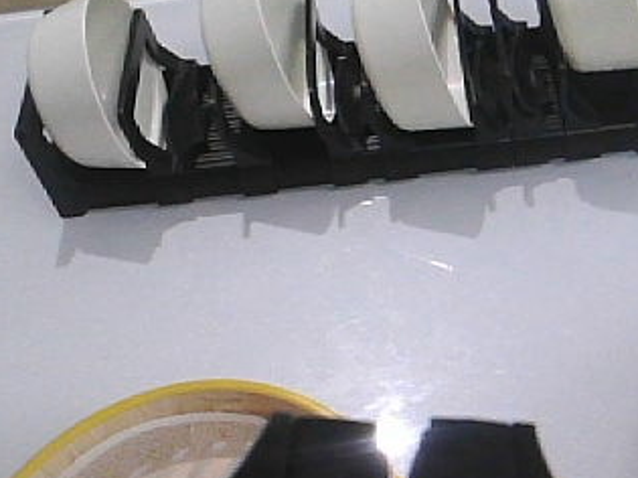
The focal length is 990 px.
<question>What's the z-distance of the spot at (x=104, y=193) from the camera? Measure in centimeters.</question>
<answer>Estimated at 67.6 cm.</answer>
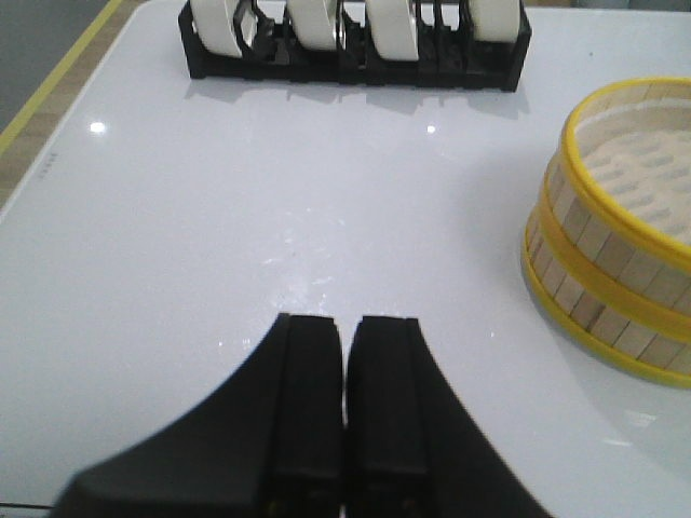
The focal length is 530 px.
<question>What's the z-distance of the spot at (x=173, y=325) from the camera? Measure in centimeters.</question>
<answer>Estimated at 42.3 cm.</answer>
